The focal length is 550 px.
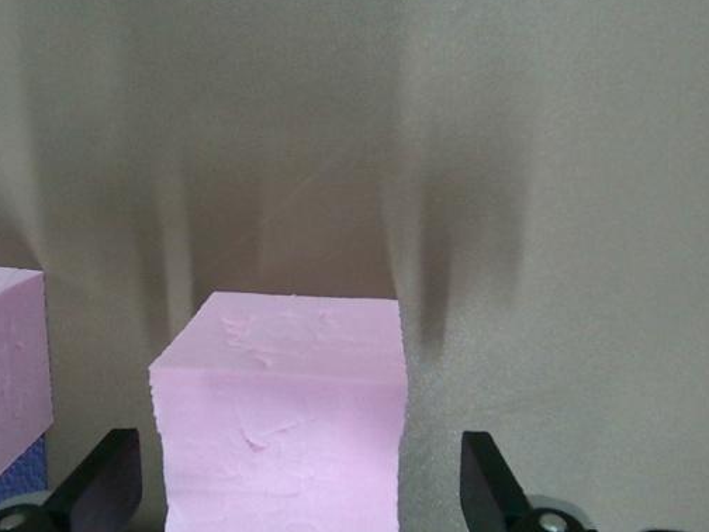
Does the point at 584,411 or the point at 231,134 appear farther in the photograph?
the point at 584,411

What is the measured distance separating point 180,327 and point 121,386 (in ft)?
0.11

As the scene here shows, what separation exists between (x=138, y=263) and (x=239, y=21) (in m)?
0.09

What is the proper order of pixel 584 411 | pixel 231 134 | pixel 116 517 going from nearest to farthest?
pixel 116 517 < pixel 231 134 < pixel 584 411

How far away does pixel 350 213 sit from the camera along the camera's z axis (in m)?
0.18

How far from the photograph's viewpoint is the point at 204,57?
0.16 m

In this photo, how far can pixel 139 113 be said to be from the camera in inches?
6.66

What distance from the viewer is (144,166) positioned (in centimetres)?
17.4

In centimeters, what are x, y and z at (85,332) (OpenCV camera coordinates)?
(-9.6, 2.4, 19.0)

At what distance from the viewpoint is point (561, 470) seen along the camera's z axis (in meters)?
0.20

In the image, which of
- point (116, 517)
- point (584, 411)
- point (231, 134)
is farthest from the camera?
point (584, 411)

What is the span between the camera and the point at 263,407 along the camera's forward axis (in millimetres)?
128

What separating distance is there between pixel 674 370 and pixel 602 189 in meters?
0.07

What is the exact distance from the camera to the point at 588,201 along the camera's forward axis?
0.17 metres

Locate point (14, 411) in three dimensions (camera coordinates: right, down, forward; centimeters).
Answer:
(-11.2, 4.8, 17.5)

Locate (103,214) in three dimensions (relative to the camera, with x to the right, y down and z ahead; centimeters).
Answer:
(-8.4, -1.7, 17.8)

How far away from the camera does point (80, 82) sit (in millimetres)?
167

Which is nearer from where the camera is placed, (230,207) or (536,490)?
(230,207)

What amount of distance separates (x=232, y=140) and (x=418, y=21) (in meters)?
0.07

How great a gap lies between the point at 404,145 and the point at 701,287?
0.349 feet

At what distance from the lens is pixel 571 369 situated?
18.7 cm

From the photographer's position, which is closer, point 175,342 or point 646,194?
point 175,342

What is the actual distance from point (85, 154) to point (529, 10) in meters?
0.14
